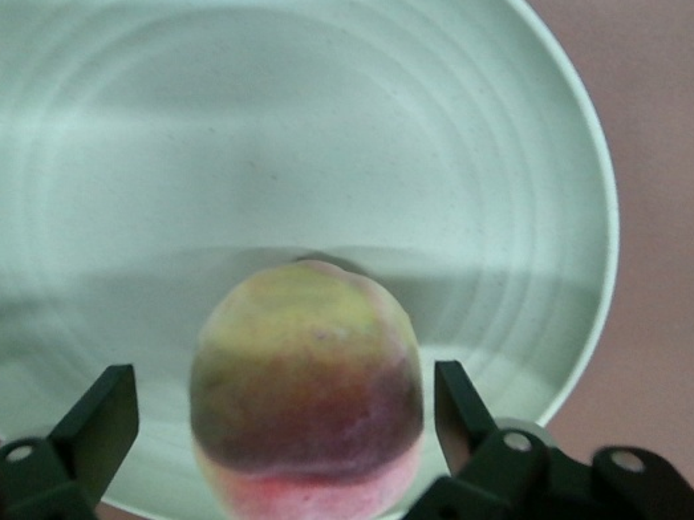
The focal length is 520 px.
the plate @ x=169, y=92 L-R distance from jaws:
left by 1.3 inches
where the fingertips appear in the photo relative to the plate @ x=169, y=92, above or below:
below
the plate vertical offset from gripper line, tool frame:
up by 3.7 inches
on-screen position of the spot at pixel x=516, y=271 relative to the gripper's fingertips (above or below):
above
